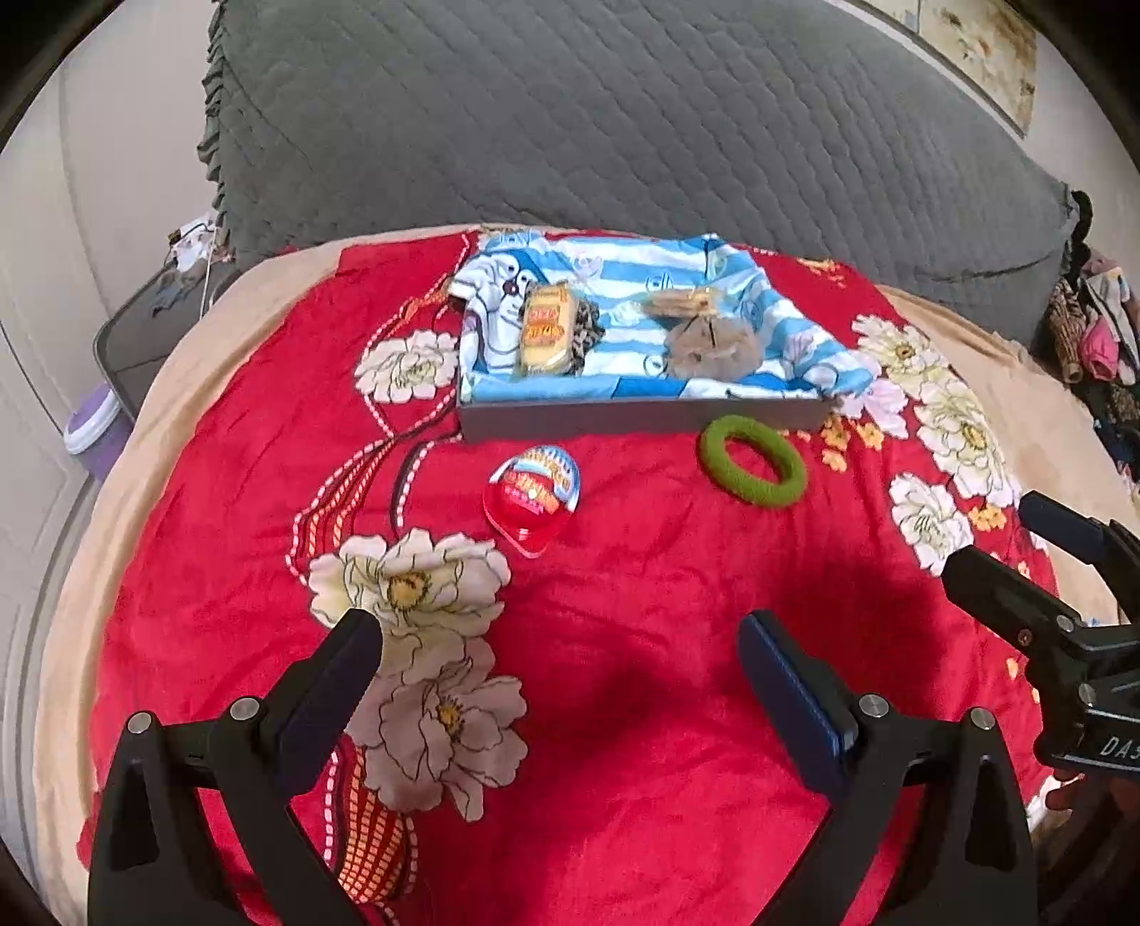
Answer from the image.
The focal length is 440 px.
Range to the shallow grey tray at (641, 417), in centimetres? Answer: 30.8 centimetres
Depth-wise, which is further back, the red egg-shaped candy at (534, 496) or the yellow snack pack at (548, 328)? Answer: the yellow snack pack
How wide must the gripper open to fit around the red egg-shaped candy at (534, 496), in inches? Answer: 2.5 inches
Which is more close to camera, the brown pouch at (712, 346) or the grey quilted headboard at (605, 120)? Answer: the brown pouch
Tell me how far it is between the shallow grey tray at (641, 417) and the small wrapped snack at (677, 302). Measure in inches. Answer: 5.7 inches
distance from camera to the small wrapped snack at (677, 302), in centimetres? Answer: 37.0 centimetres
